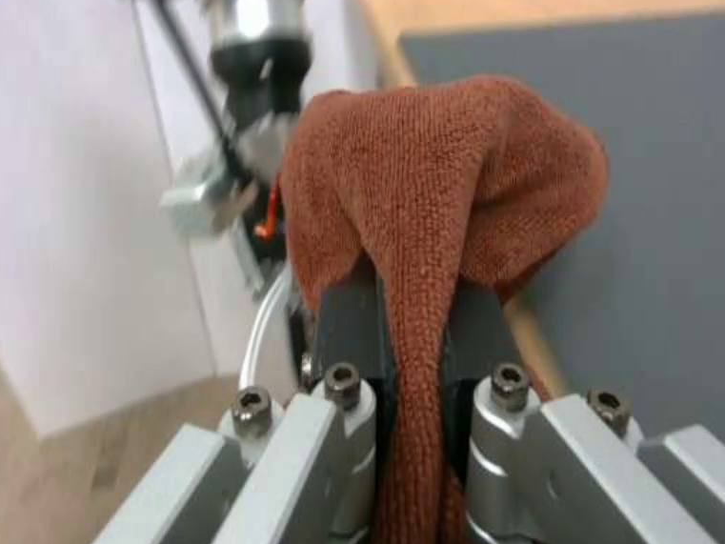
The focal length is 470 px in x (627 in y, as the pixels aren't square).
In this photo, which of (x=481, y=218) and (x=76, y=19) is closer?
(x=481, y=218)

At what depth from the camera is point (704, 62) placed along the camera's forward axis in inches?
12.60

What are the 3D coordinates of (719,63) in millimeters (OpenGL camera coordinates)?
(247, 108, -318)

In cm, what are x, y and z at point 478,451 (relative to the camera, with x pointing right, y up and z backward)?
(2.2, -2.6, -8.9)

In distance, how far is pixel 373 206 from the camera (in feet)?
0.408

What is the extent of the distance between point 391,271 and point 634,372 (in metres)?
0.102

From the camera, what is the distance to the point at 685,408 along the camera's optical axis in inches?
5.99

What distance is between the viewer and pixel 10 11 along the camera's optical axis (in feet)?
2.464

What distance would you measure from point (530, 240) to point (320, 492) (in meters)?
0.099

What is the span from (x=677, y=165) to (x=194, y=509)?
0.263m

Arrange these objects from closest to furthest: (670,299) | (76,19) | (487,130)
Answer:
(487,130) < (670,299) < (76,19)

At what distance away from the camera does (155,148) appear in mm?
919

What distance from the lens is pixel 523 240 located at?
14.5 cm

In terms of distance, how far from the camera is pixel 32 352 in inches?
42.19

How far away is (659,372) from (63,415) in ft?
4.330

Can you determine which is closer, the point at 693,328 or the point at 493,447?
the point at 493,447

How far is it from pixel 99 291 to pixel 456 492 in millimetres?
1125

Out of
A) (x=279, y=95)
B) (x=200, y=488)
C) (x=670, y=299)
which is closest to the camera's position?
(x=200, y=488)

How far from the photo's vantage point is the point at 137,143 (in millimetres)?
907

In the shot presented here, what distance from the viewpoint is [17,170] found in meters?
0.876

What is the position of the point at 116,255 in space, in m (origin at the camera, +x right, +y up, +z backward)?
(-0.536, 0.026, -1.010)

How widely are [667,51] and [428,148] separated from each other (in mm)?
300

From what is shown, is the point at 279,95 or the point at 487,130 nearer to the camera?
the point at 487,130
